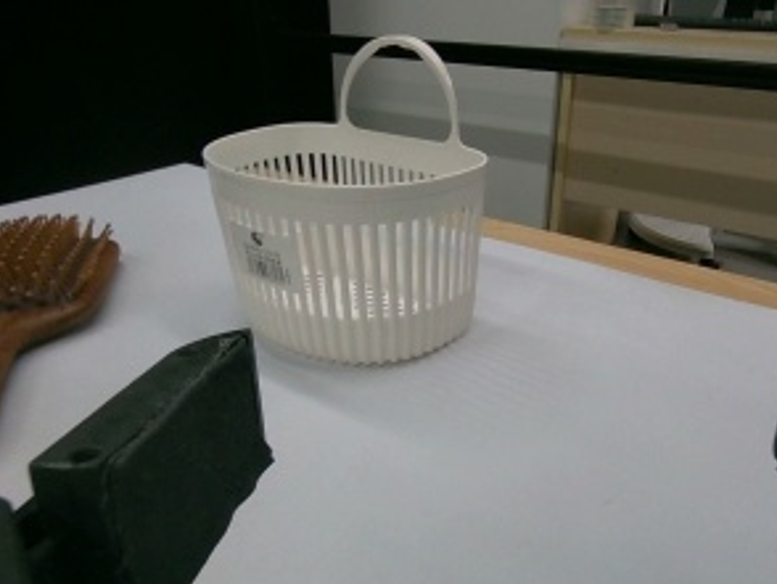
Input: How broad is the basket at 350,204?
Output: 14.7 cm or so.
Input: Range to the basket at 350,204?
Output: About 26.1 cm from the camera.
